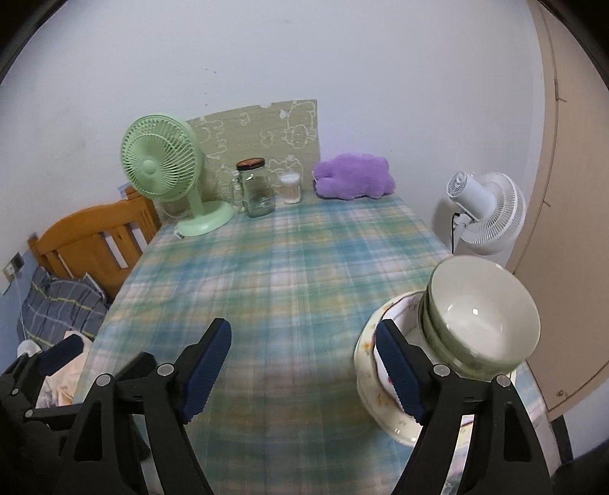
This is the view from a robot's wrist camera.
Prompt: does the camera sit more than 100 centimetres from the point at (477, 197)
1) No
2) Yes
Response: 1

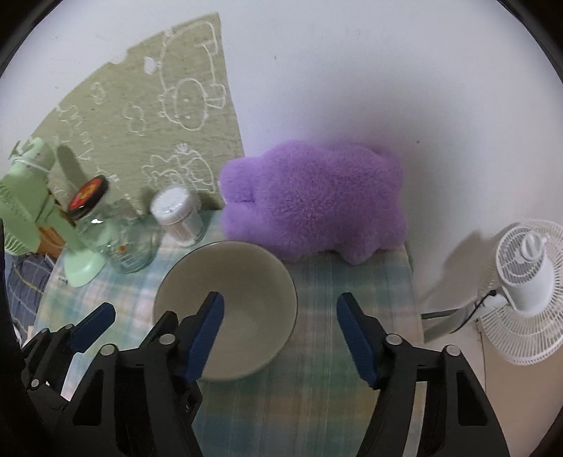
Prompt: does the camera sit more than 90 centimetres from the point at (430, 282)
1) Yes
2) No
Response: 2

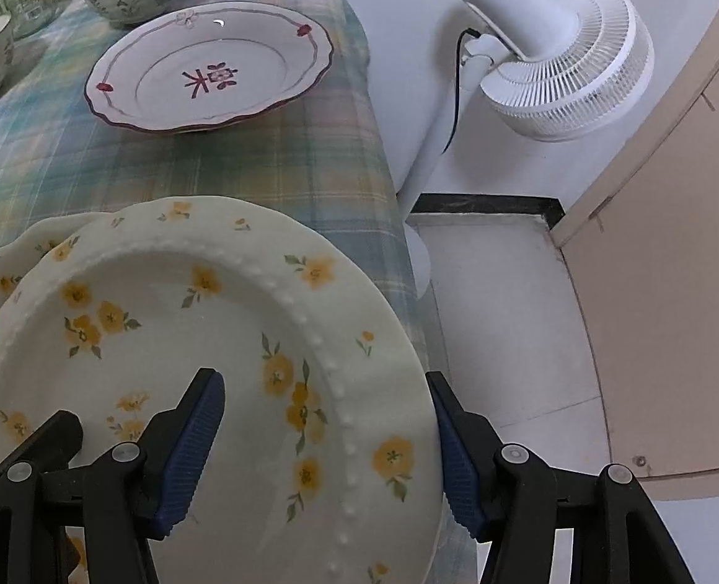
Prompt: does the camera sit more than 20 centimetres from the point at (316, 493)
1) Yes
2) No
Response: 2

